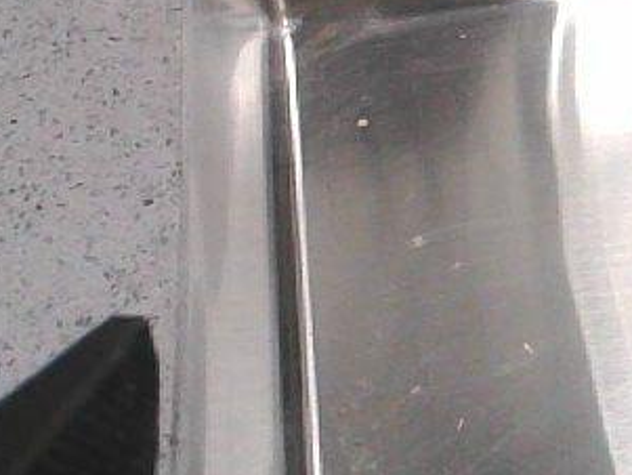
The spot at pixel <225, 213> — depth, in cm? Depth: 37.6 cm.
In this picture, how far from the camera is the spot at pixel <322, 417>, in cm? Around 47.0 cm.
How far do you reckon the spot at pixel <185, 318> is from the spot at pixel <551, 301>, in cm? Close to 25.3 cm.
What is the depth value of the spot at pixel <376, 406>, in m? 0.472 m or so.
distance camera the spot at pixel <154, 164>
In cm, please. Roughly 29.4 cm.
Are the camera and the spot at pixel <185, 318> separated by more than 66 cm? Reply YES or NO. NO
